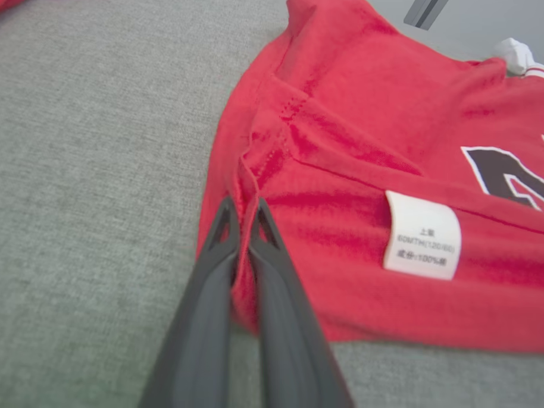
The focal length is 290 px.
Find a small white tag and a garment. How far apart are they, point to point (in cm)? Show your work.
Small white tag: at (427, 240), depth: about 10.7 cm
Garment: at (363, 117), depth: about 15.6 cm
Gap in the image plane: about 5.7 cm
Depth gap = 15.6 - 10.7 = 4.9 cm
Total distance = sqrt(gap in the image plane^2 + depth gap^2) = sqrt(5.7^2 + 4.9^2) = 7.5 cm
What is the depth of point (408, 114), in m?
0.162
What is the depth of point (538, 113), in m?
0.191
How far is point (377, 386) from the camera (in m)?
0.094
